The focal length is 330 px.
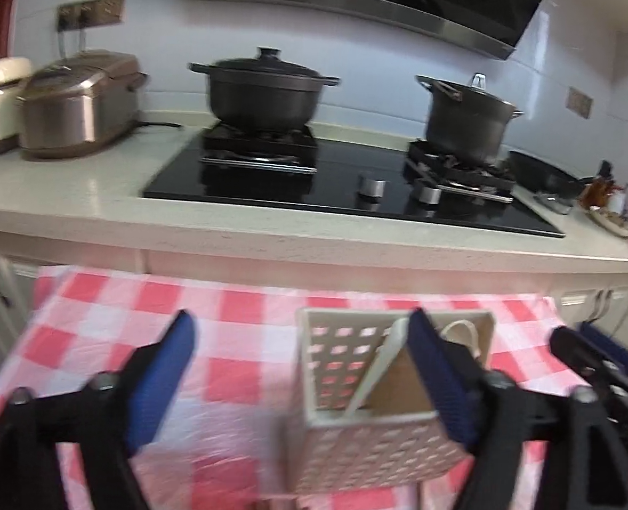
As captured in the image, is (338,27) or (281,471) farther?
(338,27)

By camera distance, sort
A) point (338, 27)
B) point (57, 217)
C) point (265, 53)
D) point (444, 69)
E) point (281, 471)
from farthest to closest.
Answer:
1. point (444, 69)
2. point (338, 27)
3. point (265, 53)
4. point (57, 217)
5. point (281, 471)

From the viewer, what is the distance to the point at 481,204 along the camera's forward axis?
60.7 centimetres

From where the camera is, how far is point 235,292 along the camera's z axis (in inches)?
16.90

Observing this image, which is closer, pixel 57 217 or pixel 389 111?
pixel 57 217

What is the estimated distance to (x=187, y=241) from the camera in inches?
14.94

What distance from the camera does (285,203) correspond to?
1.499 ft

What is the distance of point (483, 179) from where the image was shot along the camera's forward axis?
0.630 m

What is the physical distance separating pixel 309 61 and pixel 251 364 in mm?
797

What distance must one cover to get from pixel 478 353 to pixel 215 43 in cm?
91.5

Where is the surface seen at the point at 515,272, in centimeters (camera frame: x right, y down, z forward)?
(33.4, 3.4, 47.2)

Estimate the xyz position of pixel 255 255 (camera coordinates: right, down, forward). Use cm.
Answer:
(-7.1, 0.1, 39.9)

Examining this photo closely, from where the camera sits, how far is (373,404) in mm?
261

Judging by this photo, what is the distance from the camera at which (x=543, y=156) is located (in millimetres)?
1013

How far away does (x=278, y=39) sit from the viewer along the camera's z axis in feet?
2.459

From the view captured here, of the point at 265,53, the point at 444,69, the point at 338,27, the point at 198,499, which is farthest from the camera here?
the point at 444,69

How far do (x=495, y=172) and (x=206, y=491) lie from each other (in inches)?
29.87

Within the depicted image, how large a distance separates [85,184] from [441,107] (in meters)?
0.698

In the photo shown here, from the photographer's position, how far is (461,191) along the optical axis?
62.9 cm

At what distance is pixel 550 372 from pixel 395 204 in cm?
35.8

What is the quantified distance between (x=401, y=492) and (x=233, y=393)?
0.185m

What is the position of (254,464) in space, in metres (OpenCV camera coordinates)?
(-0.048, 0.180, 0.237)

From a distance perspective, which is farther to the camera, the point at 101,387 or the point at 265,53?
the point at 265,53
